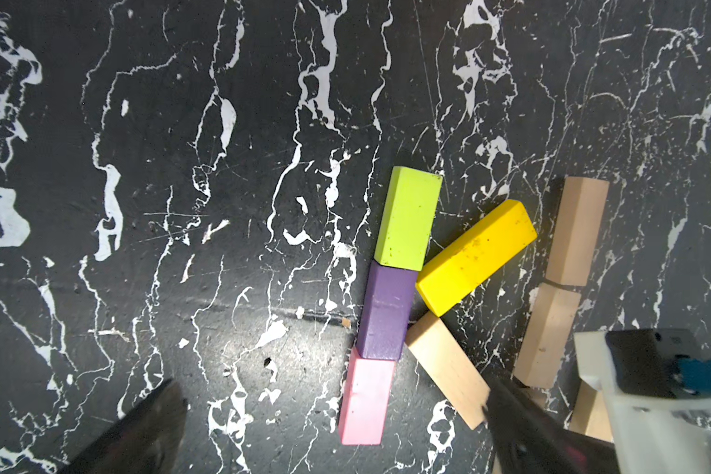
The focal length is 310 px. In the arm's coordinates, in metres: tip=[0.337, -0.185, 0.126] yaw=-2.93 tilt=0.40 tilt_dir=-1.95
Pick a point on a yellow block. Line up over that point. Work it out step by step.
Yellow block: at (468, 261)
Spot straight below the gripper: (301, 277)
Offset right in the picture ≈ 0.113 m
Offset up in the picture ≈ 0.008 m
Picture right, in the arm's axes = (cos(yaw), sin(yaw)) = (cos(-2.93), sin(-2.93)) = (-0.978, -0.210)
Picture up, in the arm's axes = (-sin(yaw), cos(yaw)) = (0.210, -0.978)
Move = offset right · picture right + offset up · picture up = 0.113 · (-0.978, -0.210) + 0.008 · (0.210, -0.978) = (-0.109, -0.032) m
Goal = tip + move = (0.337, -0.185) + (-0.109, -0.032) = (0.228, -0.217) m
Distance to move = √((-0.109)² + (-0.032)²) = 0.114 m
Lined up before moving (within 0.02 m)? 0.114 ≥ 0.02, so no
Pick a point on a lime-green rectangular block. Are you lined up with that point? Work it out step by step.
Lime-green rectangular block: at (412, 195)
Spot straight below the gripper: (301, 277)
Offset right in the picture ≈ 0.070 m
Offset up in the picture ≈ 0.051 m
Picture right, in the arm's axes = (cos(yaw), sin(yaw)) = (cos(-2.93), sin(-2.93)) = (-0.978, -0.210)
Picture up, in the arm's axes = (-sin(yaw), cos(yaw)) = (0.210, -0.978)
Move = offset right · picture right + offset up · picture up = 0.070 · (-0.978, -0.210) + 0.051 · (0.210, -0.978) = (-0.058, -0.065) m
Goal = tip + move = (0.337, -0.185) + (-0.058, -0.065) = (0.279, -0.250) m
Distance to move = √((-0.058)² + (-0.065)²) = 0.087 m
Lined up (within 0.02 m)? 0.087 ≥ 0.02, so no
